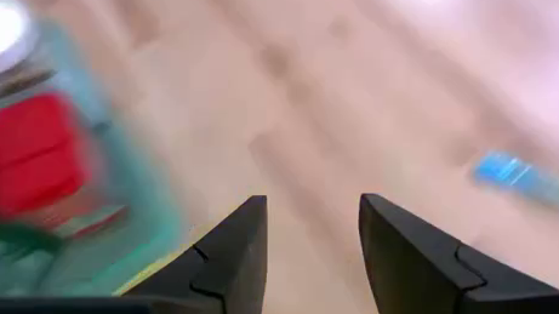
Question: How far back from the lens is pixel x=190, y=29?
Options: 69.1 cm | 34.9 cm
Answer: 34.9 cm

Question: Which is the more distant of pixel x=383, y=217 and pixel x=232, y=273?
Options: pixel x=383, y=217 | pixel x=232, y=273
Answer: pixel x=383, y=217

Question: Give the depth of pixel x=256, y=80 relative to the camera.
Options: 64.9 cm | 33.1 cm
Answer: 33.1 cm

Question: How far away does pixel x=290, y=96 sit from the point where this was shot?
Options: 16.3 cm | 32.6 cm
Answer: 32.6 cm

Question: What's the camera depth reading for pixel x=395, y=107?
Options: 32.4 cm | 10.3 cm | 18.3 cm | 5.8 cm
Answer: 32.4 cm

